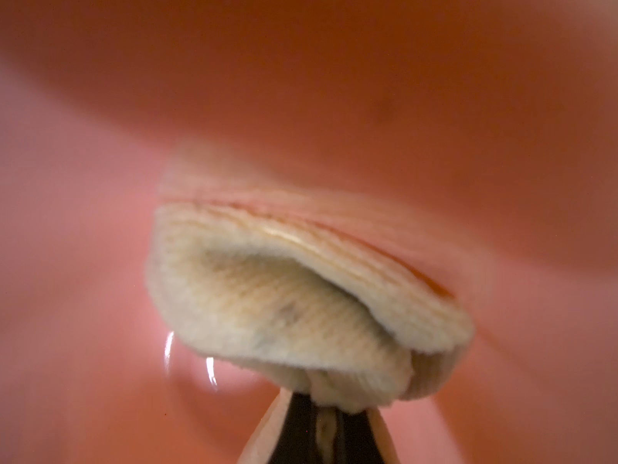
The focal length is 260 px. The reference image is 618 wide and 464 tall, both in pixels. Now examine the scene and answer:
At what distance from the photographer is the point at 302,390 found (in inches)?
3.26

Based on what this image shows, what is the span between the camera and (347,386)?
0.075 meters

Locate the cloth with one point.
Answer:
(291,302)

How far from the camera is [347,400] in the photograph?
7.4cm

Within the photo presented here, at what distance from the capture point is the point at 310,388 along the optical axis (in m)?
0.080

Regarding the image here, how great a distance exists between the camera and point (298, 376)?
84mm

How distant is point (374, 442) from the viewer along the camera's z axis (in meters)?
0.069
